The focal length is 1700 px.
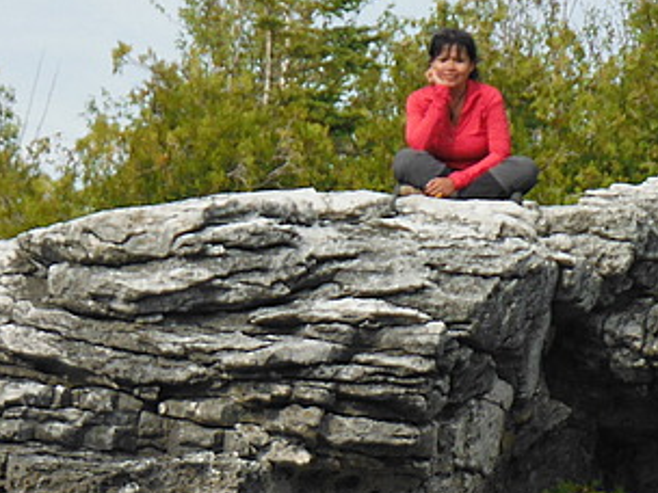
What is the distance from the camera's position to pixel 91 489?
1458 centimetres

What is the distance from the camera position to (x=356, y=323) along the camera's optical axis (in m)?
14.9

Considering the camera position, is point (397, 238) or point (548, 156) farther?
point (548, 156)

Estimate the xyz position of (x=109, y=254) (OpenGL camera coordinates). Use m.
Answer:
(-2.01, -0.07, -15.58)

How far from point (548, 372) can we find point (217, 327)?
12.8 feet

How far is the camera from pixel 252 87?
87.2 feet

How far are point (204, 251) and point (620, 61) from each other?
16.8m

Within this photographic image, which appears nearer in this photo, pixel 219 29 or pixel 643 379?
pixel 643 379

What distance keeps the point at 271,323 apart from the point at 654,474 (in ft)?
16.4

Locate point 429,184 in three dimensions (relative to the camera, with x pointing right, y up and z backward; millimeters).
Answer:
(997, 610, -16932)

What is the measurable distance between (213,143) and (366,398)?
26.3ft

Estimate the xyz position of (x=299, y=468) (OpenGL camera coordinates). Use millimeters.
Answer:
(-262, -1987, -15205)

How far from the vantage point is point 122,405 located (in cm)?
1515

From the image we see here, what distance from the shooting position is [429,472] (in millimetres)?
15385

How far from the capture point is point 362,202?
1609 centimetres

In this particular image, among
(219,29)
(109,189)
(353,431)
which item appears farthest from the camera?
(219,29)

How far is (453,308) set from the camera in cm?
1519

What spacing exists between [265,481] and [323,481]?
2.81 feet

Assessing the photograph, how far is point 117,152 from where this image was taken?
2280cm

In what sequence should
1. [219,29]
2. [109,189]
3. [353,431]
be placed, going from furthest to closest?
[219,29] → [109,189] → [353,431]

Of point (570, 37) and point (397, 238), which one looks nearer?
point (397, 238)

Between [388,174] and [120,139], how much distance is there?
3576 mm

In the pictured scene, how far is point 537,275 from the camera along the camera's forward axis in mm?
15835
